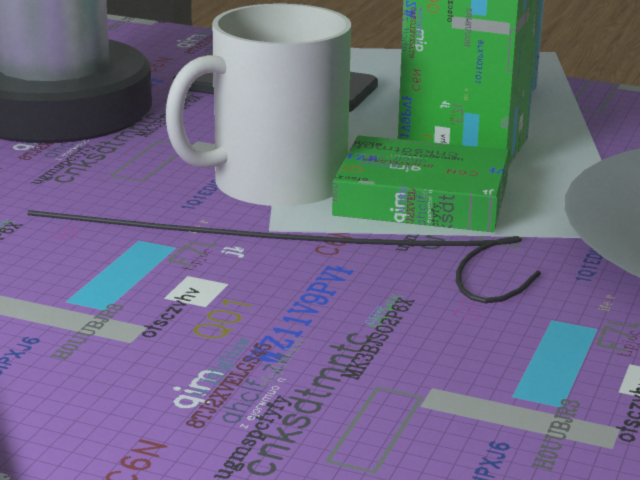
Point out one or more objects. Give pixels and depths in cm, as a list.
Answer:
- box (422, 183): 82.4 cm

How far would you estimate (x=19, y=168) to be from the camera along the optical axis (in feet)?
2.941

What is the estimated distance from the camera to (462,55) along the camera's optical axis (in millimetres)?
872

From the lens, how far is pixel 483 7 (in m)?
0.855

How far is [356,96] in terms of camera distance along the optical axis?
3.283 feet

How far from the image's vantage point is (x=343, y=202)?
2.725 feet

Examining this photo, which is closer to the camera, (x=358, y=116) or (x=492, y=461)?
(x=492, y=461)

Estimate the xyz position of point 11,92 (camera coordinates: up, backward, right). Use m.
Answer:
(0.096, -0.922, -0.201)

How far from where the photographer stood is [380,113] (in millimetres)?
994

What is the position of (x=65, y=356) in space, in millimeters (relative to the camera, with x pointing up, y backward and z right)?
(-56, -686, -123)

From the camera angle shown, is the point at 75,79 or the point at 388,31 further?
the point at 388,31

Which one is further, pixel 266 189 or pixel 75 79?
pixel 75 79

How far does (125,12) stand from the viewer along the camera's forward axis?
9.271 ft

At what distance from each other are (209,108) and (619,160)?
0.294m

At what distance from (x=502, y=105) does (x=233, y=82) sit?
0.171 metres

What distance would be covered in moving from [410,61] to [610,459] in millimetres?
348

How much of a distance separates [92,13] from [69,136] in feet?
0.274

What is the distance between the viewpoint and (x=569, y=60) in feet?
11.826
